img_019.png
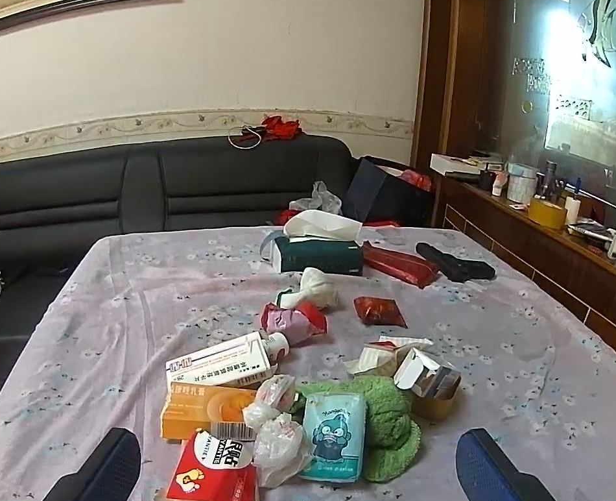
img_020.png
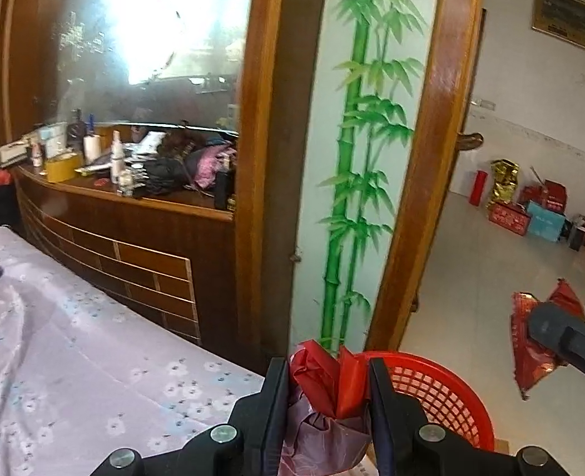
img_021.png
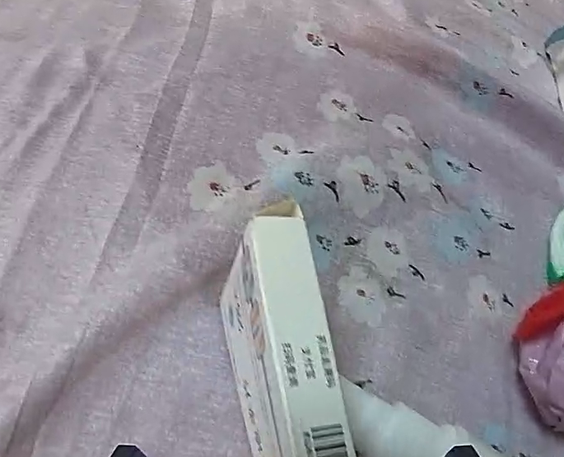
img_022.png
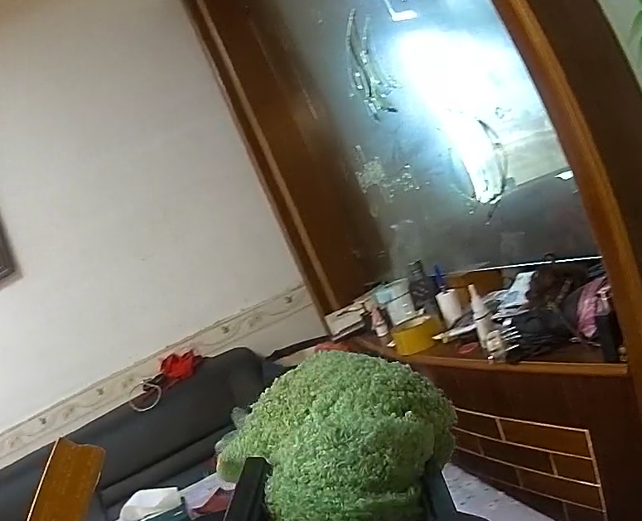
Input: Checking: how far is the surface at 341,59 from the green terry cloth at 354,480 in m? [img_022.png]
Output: 1.28 metres
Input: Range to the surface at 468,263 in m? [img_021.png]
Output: 0.20 metres
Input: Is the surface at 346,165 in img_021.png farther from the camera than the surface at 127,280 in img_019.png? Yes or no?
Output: no
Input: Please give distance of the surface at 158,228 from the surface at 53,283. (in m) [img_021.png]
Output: 0.04 metres
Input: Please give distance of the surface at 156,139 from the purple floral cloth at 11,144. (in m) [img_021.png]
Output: 0.05 metres
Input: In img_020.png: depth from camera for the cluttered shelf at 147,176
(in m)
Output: 0.59 metres
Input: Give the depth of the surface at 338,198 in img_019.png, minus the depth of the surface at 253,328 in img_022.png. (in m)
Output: -0.54 metres
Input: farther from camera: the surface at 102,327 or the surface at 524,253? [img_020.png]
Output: the surface at 524,253
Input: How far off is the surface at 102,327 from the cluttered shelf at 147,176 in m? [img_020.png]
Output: 0.29 metres
